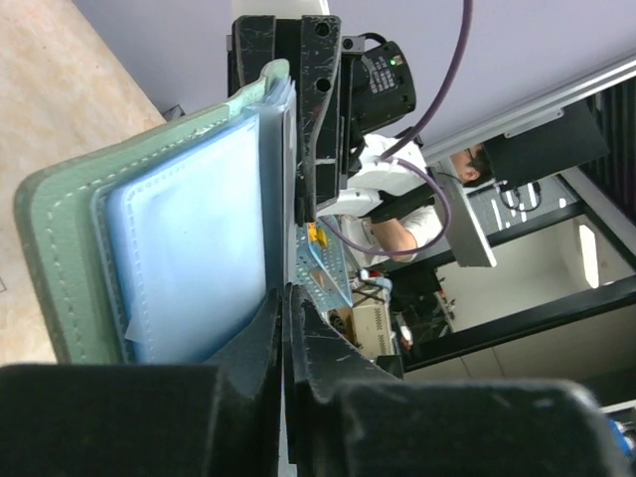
viewer distance to pixel x=203, y=102 = 72.2 cm.
dist pixel x=203, y=60 to pixel x=203, y=102 = 7.5 cm.
pixel x=203, y=60 distance from viewpoint = 67.0 cm.
